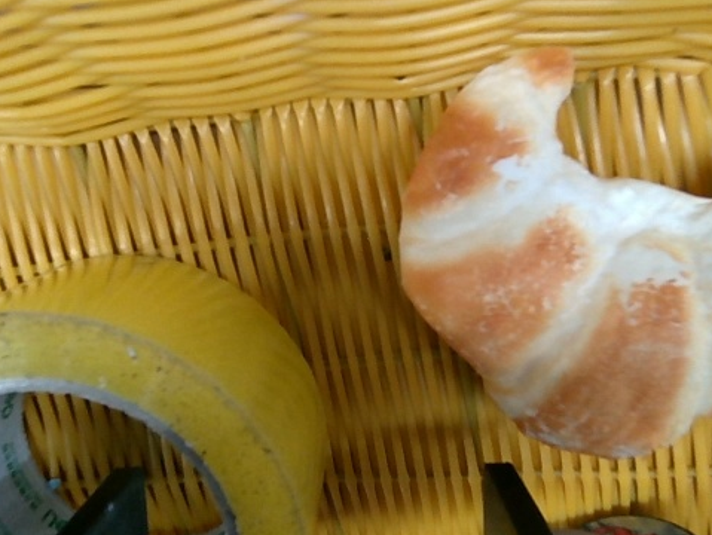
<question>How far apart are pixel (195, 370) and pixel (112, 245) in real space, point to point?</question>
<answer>6cm</answer>
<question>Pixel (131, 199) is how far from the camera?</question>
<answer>16cm</answer>
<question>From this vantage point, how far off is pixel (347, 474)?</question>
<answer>18cm</answer>
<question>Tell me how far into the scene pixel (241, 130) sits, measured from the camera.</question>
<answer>15cm</answer>
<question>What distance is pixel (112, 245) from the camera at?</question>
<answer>16cm</answer>
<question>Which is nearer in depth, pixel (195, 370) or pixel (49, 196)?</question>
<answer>pixel (195, 370)</answer>
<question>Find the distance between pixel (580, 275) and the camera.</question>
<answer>11cm</answer>
